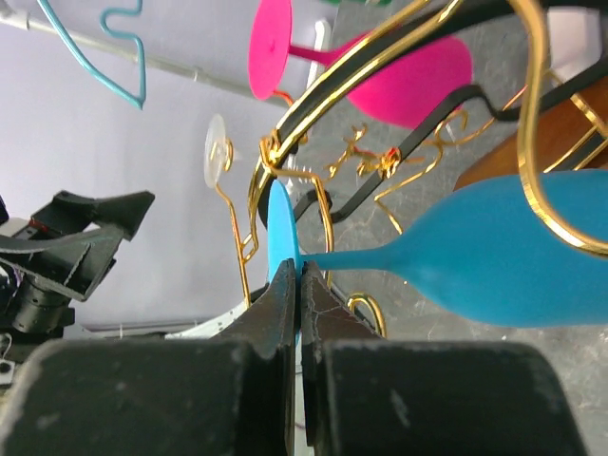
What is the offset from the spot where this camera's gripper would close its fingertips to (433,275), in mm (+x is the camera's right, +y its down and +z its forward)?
(60, 4, 17)

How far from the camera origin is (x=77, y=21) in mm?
604

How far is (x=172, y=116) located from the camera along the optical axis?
732 millimetres

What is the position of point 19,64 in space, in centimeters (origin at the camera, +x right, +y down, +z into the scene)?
(-46.6, -27.0, 60.1)

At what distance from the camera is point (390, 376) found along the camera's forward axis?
0.105 ft

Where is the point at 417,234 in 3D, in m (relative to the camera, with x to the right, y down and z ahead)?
(0.054, 0.002, 0.175)

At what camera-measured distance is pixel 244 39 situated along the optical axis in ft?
2.374

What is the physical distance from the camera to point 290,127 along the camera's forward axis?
7.63 inches

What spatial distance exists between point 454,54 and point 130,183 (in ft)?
2.172

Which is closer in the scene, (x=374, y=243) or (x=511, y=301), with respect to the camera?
(x=511, y=301)

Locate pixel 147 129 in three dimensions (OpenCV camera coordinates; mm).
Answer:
(-306, -195, 723)

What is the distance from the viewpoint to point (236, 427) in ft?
0.109

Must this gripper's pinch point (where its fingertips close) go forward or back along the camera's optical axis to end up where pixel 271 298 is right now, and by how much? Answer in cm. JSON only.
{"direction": "back", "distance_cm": 4.8}

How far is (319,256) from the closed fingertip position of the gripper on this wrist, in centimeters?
1.5

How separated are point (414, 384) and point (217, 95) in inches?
31.21

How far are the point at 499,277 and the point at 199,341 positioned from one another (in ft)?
0.499

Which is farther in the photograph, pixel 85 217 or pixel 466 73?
pixel 85 217

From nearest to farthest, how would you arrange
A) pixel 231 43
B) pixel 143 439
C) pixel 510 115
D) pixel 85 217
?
pixel 143 439 → pixel 510 115 → pixel 85 217 → pixel 231 43

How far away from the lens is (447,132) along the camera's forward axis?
460 mm

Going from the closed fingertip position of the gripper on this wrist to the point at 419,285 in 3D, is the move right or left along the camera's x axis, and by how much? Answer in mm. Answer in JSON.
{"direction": "right", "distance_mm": 55}

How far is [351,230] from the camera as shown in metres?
0.644

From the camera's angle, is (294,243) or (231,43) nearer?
(294,243)

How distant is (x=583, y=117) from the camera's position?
11.85 inches

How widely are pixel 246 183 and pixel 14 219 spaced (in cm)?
49.9

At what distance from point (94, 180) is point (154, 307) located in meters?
0.339

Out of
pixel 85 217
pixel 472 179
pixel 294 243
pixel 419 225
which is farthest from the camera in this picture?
pixel 85 217

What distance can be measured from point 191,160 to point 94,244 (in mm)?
455
